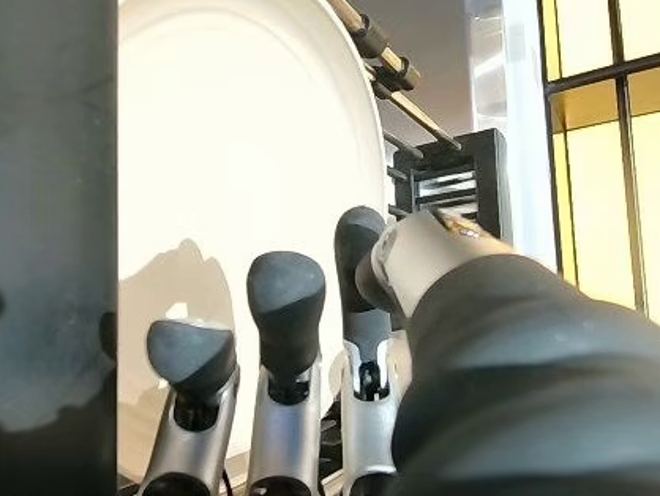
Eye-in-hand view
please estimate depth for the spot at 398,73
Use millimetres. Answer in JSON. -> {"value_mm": 270}
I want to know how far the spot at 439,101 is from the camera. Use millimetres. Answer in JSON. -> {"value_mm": 418}
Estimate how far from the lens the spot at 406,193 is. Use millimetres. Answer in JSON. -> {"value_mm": 403}
